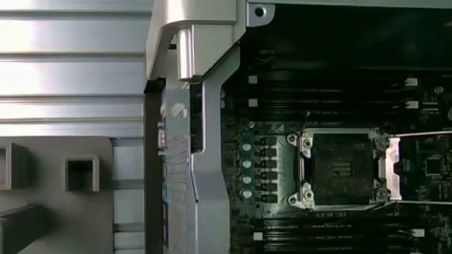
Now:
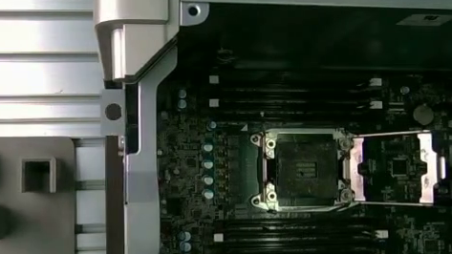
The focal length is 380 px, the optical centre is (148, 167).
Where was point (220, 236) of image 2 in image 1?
[259, 235]
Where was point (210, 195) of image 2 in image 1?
[248, 194]
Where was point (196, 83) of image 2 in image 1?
[234, 83]
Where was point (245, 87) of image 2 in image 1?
[281, 87]
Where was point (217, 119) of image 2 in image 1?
[254, 119]
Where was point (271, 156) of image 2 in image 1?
[308, 155]
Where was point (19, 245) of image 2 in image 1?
[58, 244]
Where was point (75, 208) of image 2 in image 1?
[113, 207]
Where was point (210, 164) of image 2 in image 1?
[248, 164]
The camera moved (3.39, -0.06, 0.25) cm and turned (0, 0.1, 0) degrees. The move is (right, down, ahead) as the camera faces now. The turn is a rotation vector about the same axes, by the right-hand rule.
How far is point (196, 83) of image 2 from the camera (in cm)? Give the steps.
In image 1: (234, 83)
Lens distortion: small
Corrected for the turn = (234, 83) rotated by (0, -0.1, 0) degrees = (233, 83)
Shift in x = 233 - 196 = 37 px
Pixels from centre = 233 - 148 = 85 px
Depth = (focal length × move right - pixels from centre × move ahead) / shift = (380 × 3.39 - 85 × 0.25) / 37 = (1288.2 - 21.25) / 37 = 1266.95 / 37 = 34.2 cm
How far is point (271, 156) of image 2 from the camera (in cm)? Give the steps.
In image 1: (308, 155)
Lens distortion: small
Corrected for the turn = (308, 155) rotated by (0, -0.1, 0) degrees = (307, 155)
Shift in x = 307 - 271 = 36 px
Pixels from centre = 307 - 148 = 159 px
Depth = (focal length × move right - pixels from centre × move ahead) / shift = (380 × 3.39 - 159 × 0.25) / 36 = (1288.2 - 39.75) / 36 = 1248.45 / 36 = 34.7 cm
